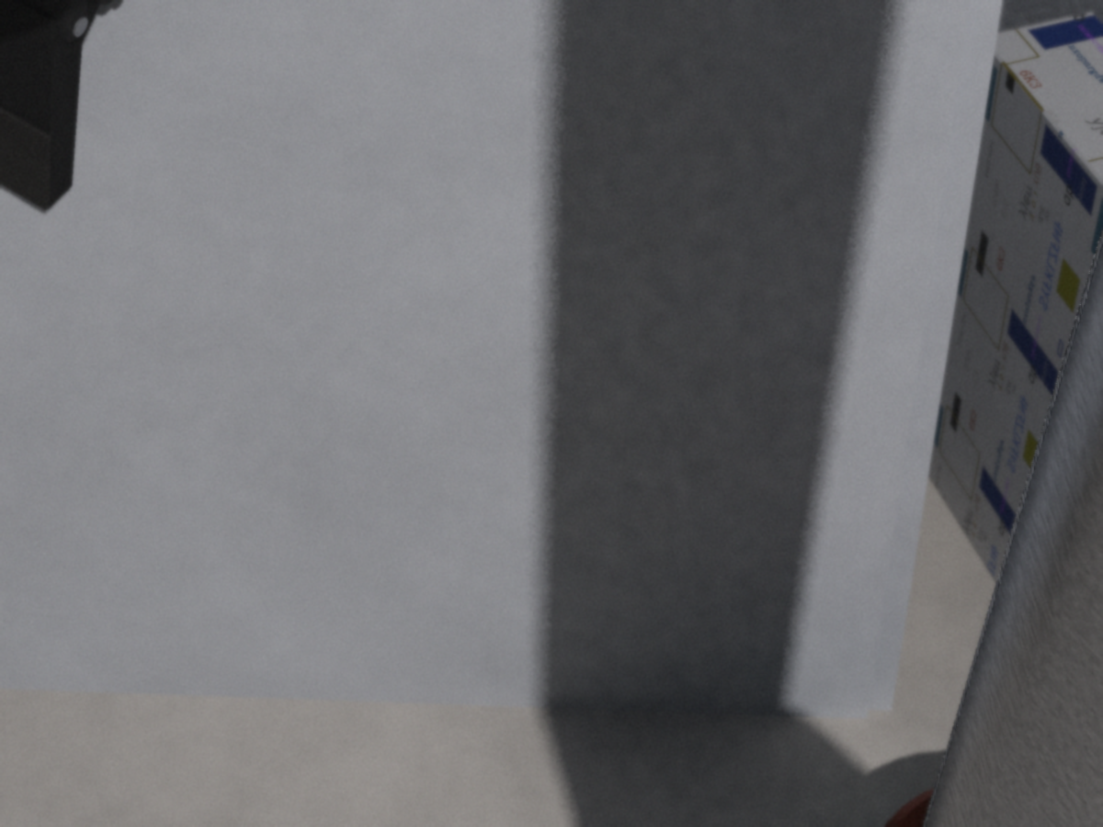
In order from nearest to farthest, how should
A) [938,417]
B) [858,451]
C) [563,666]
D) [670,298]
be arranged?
1. [670,298]
2. [858,451]
3. [563,666]
4. [938,417]

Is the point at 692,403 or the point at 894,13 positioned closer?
the point at 894,13

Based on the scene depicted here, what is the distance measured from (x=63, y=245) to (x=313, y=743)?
19.7 cm

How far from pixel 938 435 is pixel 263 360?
0.850ft

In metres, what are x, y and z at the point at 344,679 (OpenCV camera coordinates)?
(-0.065, 0.084, 0.651)

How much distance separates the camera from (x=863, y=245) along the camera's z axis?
510mm

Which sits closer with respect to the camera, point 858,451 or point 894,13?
point 894,13

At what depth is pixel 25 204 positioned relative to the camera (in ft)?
1.70

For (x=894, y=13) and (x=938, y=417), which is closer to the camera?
(x=894, y=13)

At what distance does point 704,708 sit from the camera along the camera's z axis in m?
0.65

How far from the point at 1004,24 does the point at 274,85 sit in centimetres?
162.6

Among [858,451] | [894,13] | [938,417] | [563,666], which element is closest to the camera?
[894,13]

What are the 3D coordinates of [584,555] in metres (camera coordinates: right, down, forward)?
(0.010, 0.041, 0.601)

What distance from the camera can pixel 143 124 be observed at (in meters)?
0.50

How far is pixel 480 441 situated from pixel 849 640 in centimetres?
13.6

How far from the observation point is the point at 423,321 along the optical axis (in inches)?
21.16

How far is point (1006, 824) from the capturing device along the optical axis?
0.28 metres

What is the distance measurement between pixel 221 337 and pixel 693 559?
0.15 metres

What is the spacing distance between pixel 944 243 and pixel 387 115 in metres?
0.14

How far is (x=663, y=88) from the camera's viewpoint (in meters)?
0.48

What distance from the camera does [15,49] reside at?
1.474 feet

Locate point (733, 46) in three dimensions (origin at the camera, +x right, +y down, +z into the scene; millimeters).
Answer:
(41, -84, 470)

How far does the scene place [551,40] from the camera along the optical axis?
18.58 inches
